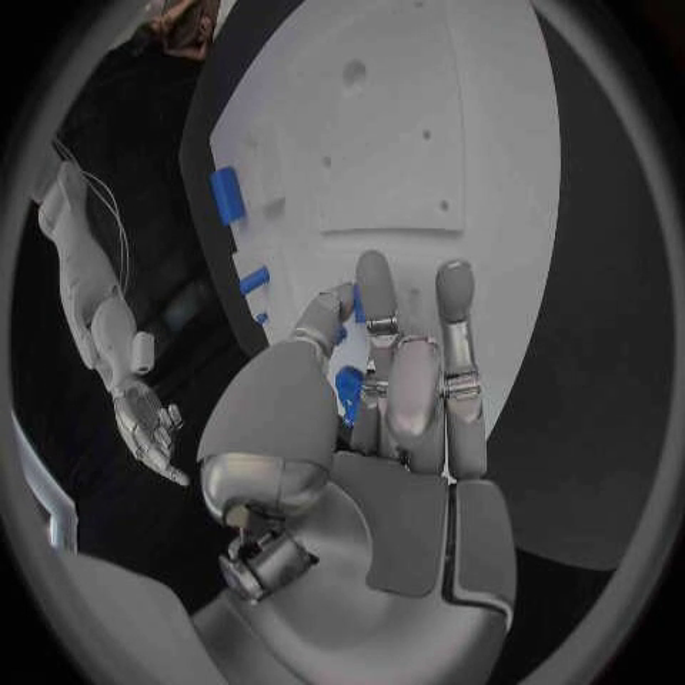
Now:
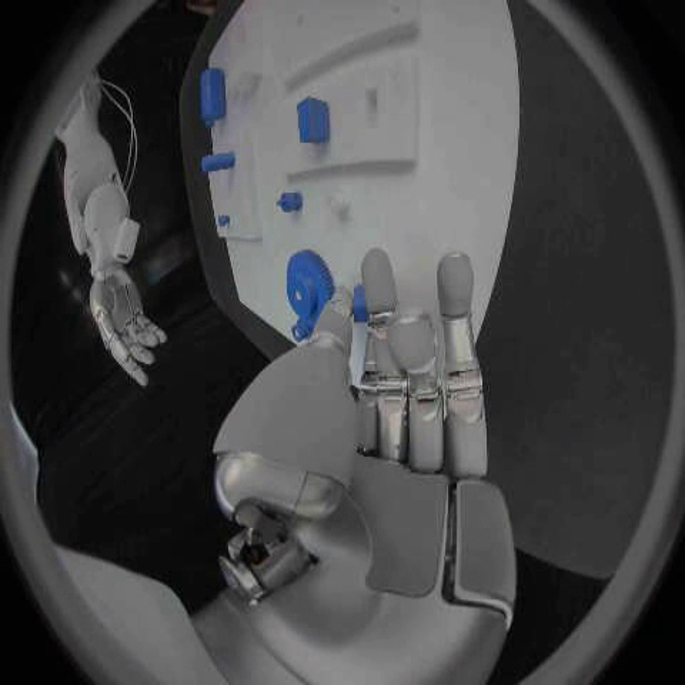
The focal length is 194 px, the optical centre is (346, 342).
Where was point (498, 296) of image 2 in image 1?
[502, 420]
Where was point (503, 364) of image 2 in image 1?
[504, 452]
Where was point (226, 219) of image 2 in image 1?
[264, 316]
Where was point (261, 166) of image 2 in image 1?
[298, 285]
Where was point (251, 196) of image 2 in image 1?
[291, 309]
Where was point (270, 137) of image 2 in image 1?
[305, 266]
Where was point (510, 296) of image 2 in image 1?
[510, 421]
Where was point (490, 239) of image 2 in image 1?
[498, 396]
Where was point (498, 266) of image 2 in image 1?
[503, 405]
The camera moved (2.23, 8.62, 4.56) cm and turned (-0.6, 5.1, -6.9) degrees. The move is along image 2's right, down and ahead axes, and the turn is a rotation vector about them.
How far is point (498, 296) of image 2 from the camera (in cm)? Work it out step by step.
Same point in image 1: (502, 420)
Lens distortion: too large to triangulate
Depth: about 9.0 cm
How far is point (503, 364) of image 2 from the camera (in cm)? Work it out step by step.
Same point in image 1: (504, 452)
Lens distortion: too large to triangulate
Depth: about 10.2 cm
